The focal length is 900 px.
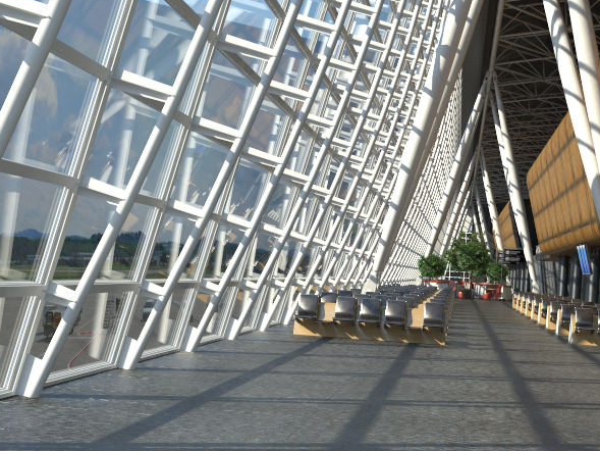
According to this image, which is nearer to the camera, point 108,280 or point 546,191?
point 108,280

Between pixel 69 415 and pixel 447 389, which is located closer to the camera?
pixel 69 415

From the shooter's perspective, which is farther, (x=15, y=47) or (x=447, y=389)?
(x=447, y=389)

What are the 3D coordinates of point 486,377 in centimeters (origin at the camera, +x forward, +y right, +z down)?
(1315, 277, 225)

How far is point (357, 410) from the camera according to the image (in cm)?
932

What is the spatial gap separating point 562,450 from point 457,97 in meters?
47.9

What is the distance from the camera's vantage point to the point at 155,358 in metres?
13.1

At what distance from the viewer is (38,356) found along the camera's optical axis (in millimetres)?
9580

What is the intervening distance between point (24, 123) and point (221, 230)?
7.18 metres

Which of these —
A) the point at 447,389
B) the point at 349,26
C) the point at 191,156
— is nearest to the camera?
the point at 447,389

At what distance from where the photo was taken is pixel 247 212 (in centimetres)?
1624

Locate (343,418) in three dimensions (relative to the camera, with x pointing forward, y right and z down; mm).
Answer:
(8762, 431, 1904)

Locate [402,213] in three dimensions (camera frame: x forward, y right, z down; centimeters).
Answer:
(2808, 323, -36)

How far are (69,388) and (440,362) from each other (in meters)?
7.08

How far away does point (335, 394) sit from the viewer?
10.4 metres

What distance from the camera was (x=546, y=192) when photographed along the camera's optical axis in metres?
44.9

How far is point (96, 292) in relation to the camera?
1038cm

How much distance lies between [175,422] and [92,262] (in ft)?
6.33

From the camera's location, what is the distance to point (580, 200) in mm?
34209

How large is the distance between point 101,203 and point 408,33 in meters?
13.9

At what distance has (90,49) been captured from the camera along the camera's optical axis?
28.4 feet

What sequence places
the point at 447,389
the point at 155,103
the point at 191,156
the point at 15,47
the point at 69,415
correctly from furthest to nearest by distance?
the point at 191,156 > the point at 447,389 > the point at 155,103 > the point at 69,415 > the point at 15,47

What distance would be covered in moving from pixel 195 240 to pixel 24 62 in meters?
5.51
